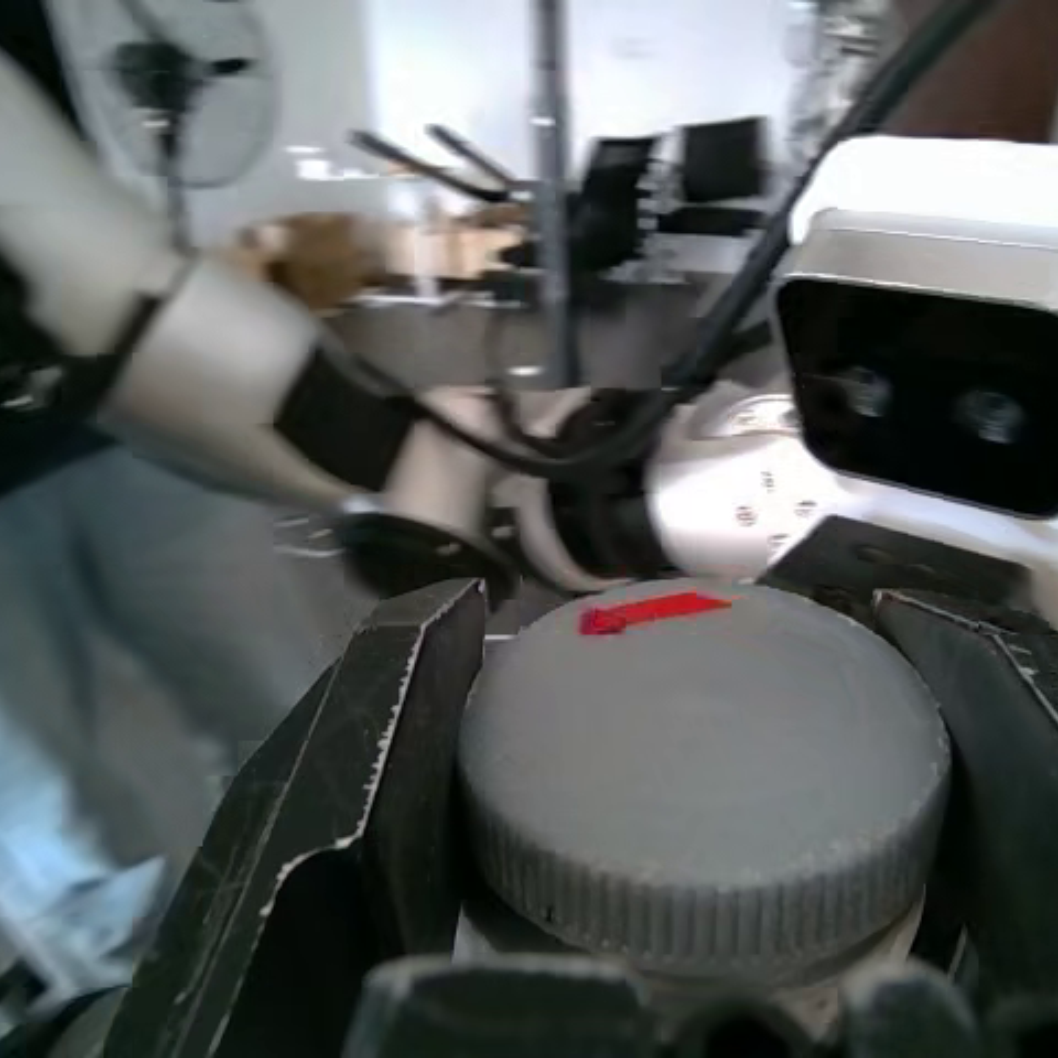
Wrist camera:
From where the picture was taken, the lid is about 7.7 centimetres away.
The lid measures 4.2 centimetres across.
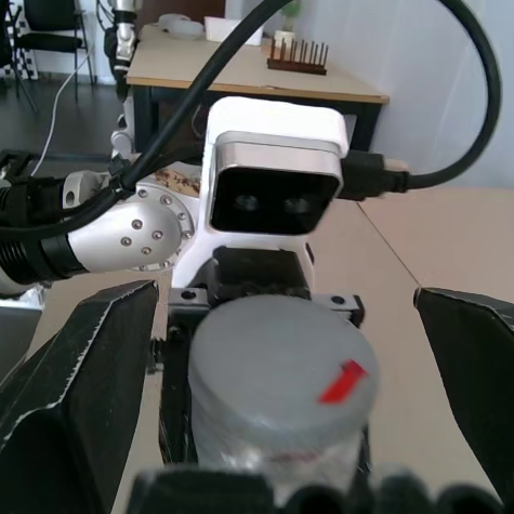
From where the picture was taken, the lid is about 9.2 centimetres away.
